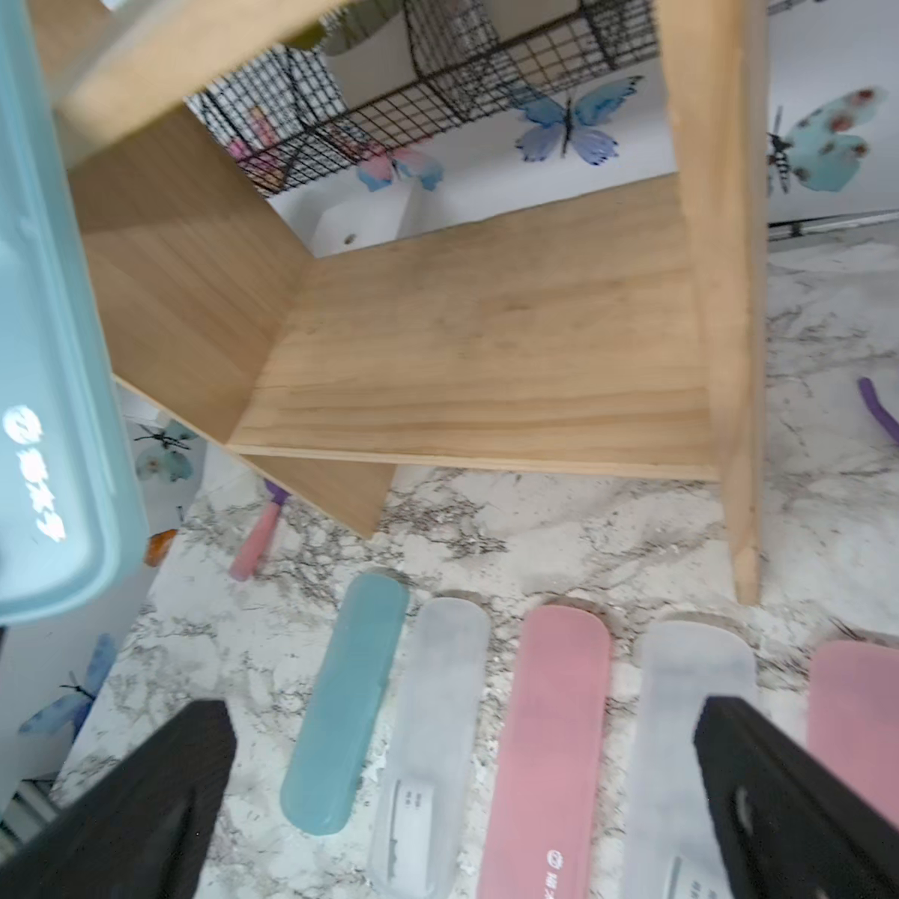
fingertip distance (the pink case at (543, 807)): 35.8 centimeters
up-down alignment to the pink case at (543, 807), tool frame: down: 31.0 centimeters
